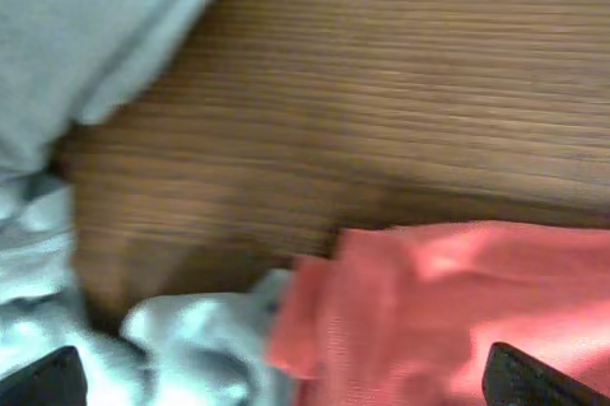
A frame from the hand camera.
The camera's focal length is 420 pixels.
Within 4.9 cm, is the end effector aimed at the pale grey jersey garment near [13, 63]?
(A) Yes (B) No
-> (B) No
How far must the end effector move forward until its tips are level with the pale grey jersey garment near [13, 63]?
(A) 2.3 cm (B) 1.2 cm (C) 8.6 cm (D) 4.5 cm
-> (C) 8.6 cm
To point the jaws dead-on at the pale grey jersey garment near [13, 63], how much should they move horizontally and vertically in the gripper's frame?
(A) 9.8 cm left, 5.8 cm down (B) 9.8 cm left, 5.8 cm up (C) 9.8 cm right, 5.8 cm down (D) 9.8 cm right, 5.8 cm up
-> (B) 9.8 cm left, 5.8 cm up
